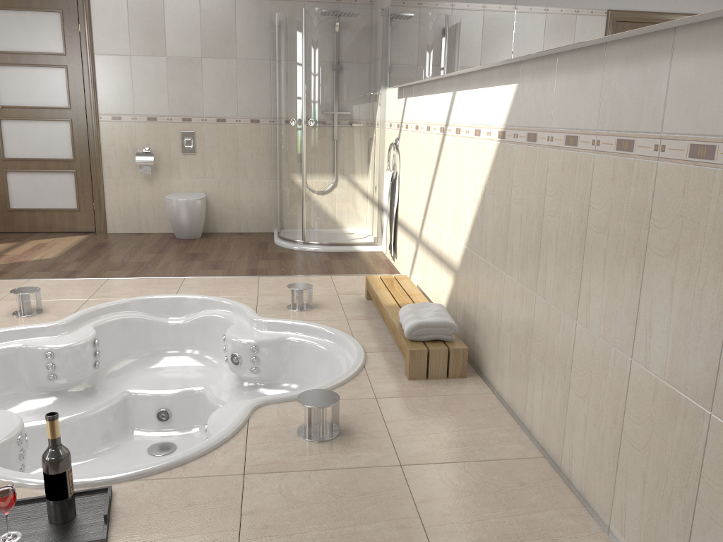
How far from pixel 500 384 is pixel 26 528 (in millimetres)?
1719

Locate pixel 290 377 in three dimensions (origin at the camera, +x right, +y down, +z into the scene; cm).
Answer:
(-38, 57, 336)

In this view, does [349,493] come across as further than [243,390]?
No

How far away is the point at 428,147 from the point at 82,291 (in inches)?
90.9

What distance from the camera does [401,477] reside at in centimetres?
196

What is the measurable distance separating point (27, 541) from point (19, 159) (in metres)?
4.80

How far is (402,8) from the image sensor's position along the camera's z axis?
3964 millimetres

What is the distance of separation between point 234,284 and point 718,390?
3.26 metres

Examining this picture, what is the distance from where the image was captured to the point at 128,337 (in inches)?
144

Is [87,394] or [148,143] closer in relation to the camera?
[87,394]

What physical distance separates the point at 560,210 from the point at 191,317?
97.3 inches

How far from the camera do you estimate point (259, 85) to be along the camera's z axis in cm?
567

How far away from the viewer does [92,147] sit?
5.59m

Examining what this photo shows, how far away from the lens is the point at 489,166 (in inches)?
104

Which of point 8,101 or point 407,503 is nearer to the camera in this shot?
point 407,503

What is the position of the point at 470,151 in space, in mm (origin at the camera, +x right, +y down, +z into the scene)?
(505, -554, 2897)

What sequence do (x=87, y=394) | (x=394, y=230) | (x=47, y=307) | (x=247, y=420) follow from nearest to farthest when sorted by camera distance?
(x=247, y=420), (x=87, y=394), (x=47, y=307), (x=394, y=230)

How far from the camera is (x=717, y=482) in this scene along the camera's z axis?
4.27ft

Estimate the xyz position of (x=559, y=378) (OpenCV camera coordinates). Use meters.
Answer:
(0.64, 0.35, 2.02)

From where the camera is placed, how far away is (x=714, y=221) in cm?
130

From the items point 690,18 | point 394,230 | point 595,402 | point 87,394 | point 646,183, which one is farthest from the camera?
point 394,230

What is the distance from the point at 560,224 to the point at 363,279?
242cm

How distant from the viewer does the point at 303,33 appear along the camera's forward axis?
485 cm
